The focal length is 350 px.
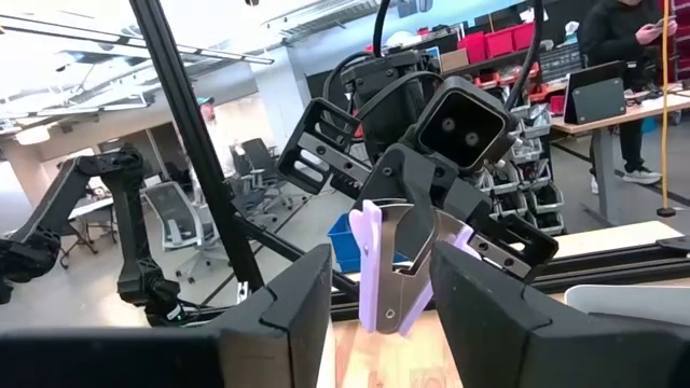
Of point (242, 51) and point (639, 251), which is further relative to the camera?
point (242, 51)

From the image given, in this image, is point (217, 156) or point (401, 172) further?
point (217, 156)

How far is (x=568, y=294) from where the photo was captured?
1.354 feet

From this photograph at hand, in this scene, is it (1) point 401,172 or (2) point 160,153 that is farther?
(2) point 160,153

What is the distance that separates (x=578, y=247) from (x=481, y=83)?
1.608m

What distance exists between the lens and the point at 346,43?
482.9 cm

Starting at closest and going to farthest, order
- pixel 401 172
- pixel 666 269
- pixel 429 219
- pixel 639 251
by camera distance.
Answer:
pixel 429 219 < pixel 401 172 < pixel 666 269 < pixel 639 251

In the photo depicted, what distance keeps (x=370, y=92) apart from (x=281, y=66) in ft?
16.336

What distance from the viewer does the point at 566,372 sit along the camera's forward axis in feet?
0.163

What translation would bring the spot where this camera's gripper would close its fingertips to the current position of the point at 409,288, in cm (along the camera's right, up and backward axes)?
(1.8, -2.3, -4.9)

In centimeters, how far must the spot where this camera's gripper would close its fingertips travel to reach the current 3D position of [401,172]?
10.5

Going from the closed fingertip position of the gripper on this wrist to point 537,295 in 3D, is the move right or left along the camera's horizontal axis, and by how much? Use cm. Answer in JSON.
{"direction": "right", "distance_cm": 2.8}

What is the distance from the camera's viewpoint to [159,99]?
15.649 feet

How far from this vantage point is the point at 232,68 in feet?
15.951

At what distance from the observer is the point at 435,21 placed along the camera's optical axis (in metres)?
4.342

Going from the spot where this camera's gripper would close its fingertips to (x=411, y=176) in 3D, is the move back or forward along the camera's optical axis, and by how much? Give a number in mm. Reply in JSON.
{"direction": "forward", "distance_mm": 94}

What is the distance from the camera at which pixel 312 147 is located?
22.2 centimetres

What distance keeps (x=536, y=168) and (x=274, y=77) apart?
3.868 meters

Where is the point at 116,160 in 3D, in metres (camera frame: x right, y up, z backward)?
(-0.519, 0.082, -0.782)

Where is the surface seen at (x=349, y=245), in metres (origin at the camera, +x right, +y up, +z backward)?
(0.023, -0.315, -2.250)

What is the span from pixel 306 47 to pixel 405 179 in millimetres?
5107

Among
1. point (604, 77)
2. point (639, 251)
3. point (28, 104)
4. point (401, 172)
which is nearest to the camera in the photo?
point (401, 172)

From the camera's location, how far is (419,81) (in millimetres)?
278

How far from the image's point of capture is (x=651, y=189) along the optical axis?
253.5cm

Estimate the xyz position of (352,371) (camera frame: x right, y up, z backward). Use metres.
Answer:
(0.008, -0.256, -0.508)

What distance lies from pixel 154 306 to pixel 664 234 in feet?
3.161

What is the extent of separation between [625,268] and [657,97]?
6.407 ft
